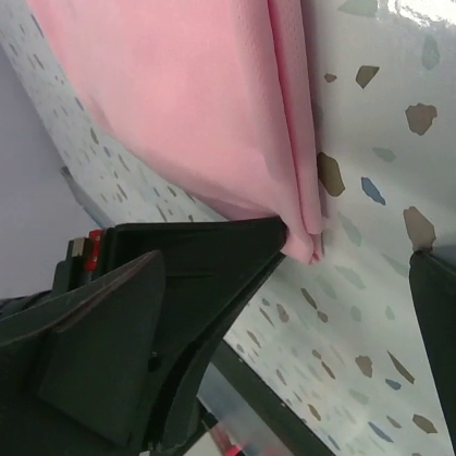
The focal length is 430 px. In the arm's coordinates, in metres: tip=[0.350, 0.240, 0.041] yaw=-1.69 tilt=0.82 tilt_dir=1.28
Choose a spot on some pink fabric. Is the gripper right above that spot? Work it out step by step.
Pink fabric: at (175, 37)
Where the gripper would land: (351, 213)
Gap right in the image: about -0.077 m
Gap up in the image: about 0.052 m
Image right, in the arm's axes = (cos(yaw), sin(yaw)) = (cos(-1.69), sin(-1.69)) = (-0.119, -0.993)
Image up, in the arm's axes = (-sin(yaw), cos(yaw)) = (0.993, -0.119)
Move = gap right * image right + gap up * image up = -0.077 * (-0.119, -0.993) + 0.052 * (0.993, -0.119) = (0.061, 0.070) m
New position = tip + move = (0.350, 0.240) + (0.061, 0.070) = (0.411, 0.310) m
Length of the move = sqrt(0.061^2 + 0.070^2) = 0.093 m
Lined up (within 0.02 m)? 0.093 >= 0.02, so no
